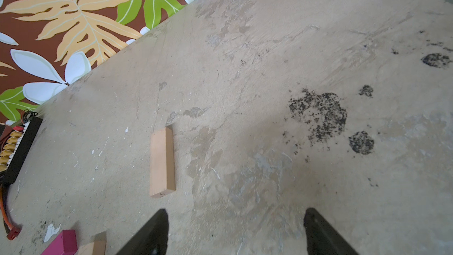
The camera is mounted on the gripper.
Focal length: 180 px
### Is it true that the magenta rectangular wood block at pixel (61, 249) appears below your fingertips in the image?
Yes.

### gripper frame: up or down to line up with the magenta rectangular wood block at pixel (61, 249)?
Down.

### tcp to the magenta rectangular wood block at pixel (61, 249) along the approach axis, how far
Roughly 6.8 cm.

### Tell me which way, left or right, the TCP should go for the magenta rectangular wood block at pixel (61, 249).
Left.

